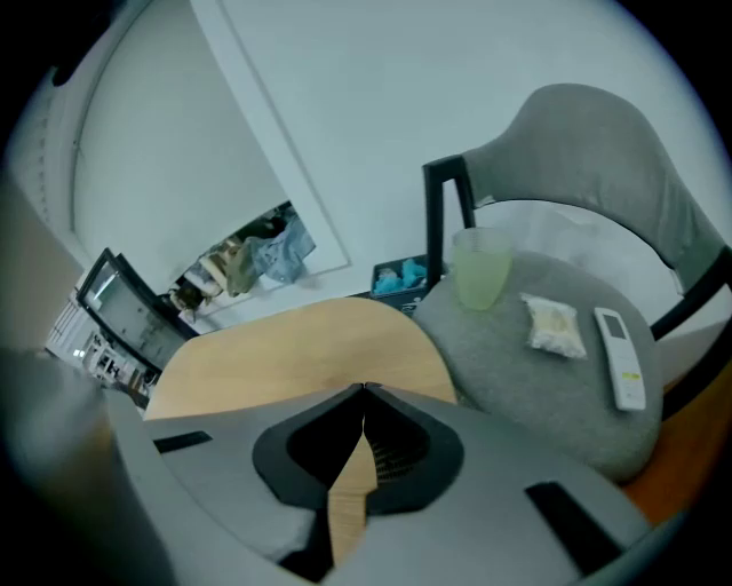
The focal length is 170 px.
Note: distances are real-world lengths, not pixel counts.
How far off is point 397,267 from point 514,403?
57.0 centimetres

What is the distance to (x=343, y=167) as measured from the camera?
51.1 cm

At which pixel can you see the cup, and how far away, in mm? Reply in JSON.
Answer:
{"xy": [482, 264], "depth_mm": 177}

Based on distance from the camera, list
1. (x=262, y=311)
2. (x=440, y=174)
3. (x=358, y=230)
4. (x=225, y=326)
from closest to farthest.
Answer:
(x=440, y=174), (x=358, y=230), (x=262, y=311), (x=225, y=326)

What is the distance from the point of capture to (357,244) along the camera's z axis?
71.1 cm

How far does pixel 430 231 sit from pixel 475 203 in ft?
0.47

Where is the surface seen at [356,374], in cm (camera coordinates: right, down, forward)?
(-1.5, 10.6, 22.1)

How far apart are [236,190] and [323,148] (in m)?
0.57

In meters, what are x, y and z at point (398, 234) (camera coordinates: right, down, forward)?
(0.126, -0.247, 0.673)

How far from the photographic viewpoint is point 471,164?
24.7 cm

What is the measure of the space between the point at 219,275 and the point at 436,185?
3.636 ft

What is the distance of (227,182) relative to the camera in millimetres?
644

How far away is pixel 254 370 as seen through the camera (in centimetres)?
28.3

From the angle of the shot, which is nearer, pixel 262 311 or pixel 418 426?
pixel 418 426

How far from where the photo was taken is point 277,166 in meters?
0.49

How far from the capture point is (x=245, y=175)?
2.101 feet

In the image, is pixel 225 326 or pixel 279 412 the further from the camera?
pixel 225 326

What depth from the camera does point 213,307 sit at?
971 mm
